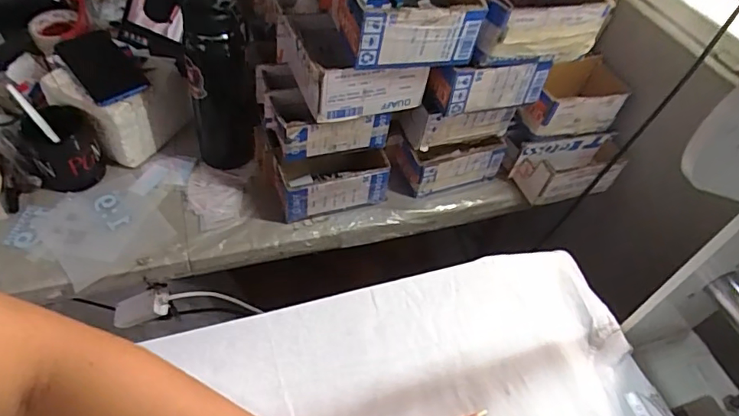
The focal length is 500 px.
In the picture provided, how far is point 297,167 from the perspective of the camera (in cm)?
72.2

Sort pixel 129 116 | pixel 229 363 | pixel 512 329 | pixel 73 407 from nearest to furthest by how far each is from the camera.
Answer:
pixel 73 407 < pixel 229 363 < pixel 512 329 < pixel 129 116

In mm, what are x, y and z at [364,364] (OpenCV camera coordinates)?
(-5, 147, 470)

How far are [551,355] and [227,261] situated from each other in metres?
0.441

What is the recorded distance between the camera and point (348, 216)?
0.760 meters

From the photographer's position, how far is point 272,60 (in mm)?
695

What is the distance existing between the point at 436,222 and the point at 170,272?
398 mm

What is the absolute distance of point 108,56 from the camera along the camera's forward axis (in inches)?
29.95

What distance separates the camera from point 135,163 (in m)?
0.771

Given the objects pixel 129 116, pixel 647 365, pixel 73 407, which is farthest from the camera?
pixel 129 116

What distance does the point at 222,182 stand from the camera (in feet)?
2.542

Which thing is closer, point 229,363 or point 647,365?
point 229,363

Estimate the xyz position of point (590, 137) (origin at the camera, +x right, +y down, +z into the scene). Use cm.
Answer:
(36.0, -11.5, 81.1)

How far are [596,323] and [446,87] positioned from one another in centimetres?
33.9

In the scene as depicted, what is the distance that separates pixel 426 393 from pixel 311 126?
361mm

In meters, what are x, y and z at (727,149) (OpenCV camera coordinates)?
(0.212, -0.035, 0.296)

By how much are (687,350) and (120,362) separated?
672 millimetres

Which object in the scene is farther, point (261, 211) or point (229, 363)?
point (261, 211)

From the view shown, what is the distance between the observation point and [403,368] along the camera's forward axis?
47.0 cm

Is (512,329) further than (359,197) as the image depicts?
No

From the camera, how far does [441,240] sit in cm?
81.8

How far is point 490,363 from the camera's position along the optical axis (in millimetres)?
480

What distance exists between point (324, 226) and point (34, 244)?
0.388m
